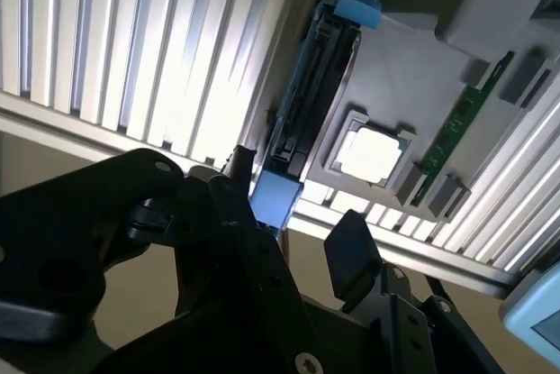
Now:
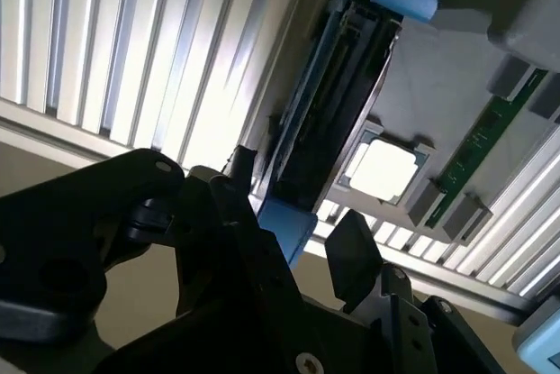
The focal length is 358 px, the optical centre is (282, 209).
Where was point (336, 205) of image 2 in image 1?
[330, 190]
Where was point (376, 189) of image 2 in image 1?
[365, 173]
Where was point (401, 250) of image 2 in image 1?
[391, 229]
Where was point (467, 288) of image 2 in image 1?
[456, 265]
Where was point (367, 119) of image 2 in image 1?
[353, 109]
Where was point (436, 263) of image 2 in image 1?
[425, 241]
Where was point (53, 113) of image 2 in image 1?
[77, 113]
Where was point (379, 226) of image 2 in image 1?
[371, 208]
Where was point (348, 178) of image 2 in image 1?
[340, 163]
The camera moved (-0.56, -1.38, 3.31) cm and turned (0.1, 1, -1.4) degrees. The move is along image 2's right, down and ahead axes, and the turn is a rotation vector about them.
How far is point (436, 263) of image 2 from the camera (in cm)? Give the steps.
In image 1: (425, 241)
Lens distortion: small
Without the rotation = (425, 241) rotated by (-0.1, -1, 1.4) degrees = (417, 245)
Disparity in x = 417 − 436 = -19 px
Pixels from centre = 417 − 282 = 135 px
Depth = (focal length × move right − pixels from centre × move ahead) ÷ disparity = (358 × (-0.56) − 135 × 3.31) ÷ (-19) = (-200.48 − 446.85) ÷ (-19) = -647.33 ÷ (-19) = 34.1 cm
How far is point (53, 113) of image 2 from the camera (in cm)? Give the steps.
In image 1: (77, 113)
Lens distortion: small
Without the rotation = (77, 113) rotated by (-0.1, -1, 1.4) degrees = (71, 108)
Disparity in x = 71 − 53 = 18 px
Pixels from centre = 71 − 282 = -211 px
Depth = (focal length × move right − pixels from centre × move ahead) ÷ disparity = (358 × (-0.56) − (-211) × 3.31) ÷ 18 = (-200.48 − (-698.41)) ÷ 18 = 497.93 ÷ 18 = 27.7 cm
